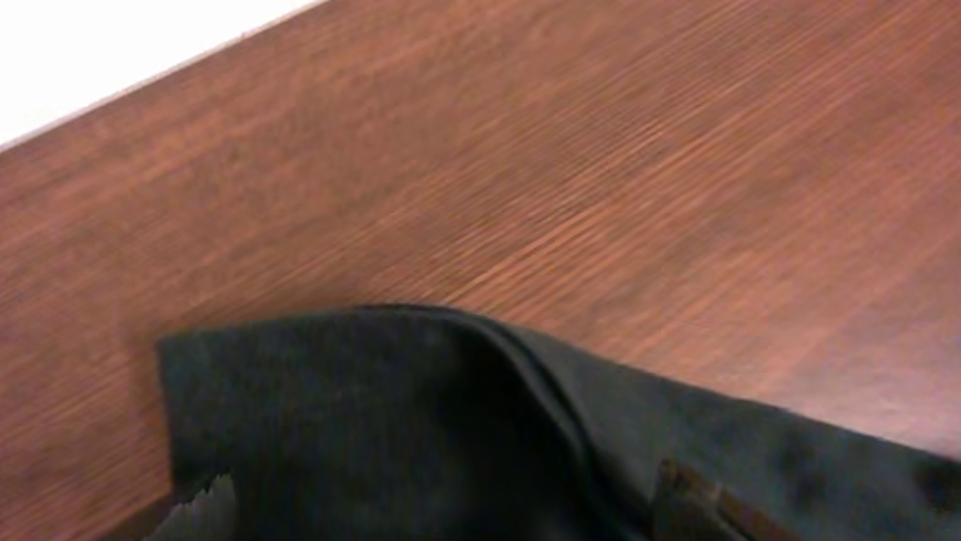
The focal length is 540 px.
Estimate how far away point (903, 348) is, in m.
0.14
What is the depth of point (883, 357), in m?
0.14
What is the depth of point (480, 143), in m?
0.15
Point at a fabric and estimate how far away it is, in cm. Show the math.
Position in the image: (442, 448)
Endpoints: (172, 451), (921, 451)
Apparent size = 921 - 172 = 749 px
Actual size ≈ 18.1 cm
Distance = focal length × actual size / apparent size = 540 × 18.1 / 749 = 13.0 cm
